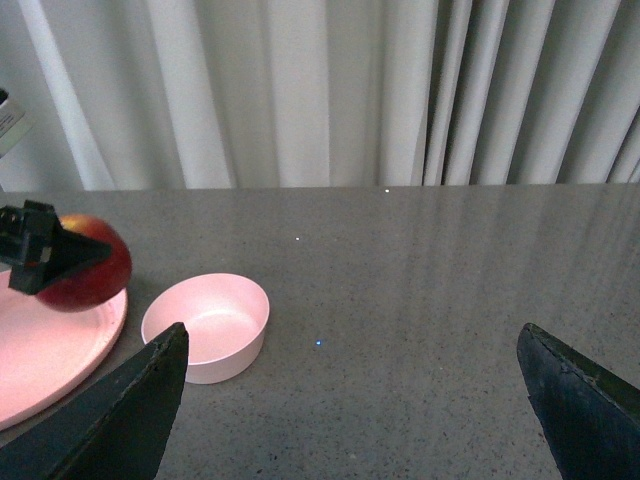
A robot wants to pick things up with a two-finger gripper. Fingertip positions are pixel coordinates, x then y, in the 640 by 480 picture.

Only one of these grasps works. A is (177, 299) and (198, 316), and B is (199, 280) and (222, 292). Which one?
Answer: A

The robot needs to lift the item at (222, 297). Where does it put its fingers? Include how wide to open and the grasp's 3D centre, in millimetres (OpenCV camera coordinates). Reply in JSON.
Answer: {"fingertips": [[245, 323], [278, 314]], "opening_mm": 35, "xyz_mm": [-61, 78, 422]}

